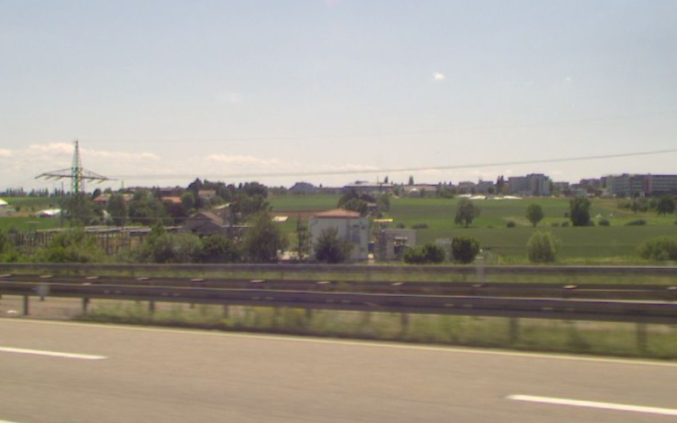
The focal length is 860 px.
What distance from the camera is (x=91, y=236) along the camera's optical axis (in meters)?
47.1

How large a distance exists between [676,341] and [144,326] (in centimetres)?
993

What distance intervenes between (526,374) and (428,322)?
4.47m

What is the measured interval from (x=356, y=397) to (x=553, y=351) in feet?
17.2

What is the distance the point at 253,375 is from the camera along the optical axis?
10.3 m

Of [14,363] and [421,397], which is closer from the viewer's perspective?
[421,397]

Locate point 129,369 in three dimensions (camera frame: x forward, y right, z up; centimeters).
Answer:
(1090, -270, -194)

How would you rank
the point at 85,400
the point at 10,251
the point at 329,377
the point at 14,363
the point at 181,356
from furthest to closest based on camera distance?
the point at 10,251
the point at 181,356
the point at 14,363
the point at 329,377
the point at 85,400

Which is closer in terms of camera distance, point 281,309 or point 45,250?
point 281,309

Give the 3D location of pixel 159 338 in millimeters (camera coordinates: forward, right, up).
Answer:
(14853, -3135, -2137)

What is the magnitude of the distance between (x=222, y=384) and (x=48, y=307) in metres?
14.3

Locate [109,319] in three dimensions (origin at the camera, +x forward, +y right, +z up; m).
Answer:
(18.02, -4.86, -2.19)

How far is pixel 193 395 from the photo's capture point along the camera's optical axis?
8884 millimetres

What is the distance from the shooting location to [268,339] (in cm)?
1496

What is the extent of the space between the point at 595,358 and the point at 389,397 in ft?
15.7

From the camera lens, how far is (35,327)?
16862 millimetres

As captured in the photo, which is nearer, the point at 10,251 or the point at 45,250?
the point at 45,250

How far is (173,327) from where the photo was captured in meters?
16.9

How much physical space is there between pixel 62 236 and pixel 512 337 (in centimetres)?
3679

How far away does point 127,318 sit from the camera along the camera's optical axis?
58.5 feet

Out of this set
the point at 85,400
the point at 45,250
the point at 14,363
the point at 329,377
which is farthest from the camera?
the point at 45,250

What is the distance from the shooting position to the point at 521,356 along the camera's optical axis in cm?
1278

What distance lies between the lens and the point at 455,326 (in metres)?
15.4
